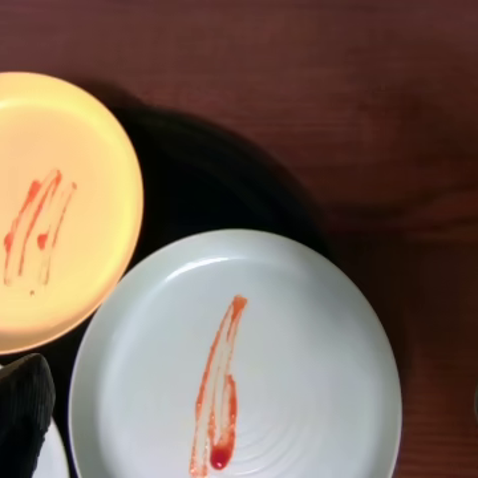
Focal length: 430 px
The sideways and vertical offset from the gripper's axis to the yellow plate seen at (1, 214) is 0.18 metres left and 0.04 metres down.
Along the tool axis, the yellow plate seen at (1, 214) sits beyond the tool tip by 0.20 metres.
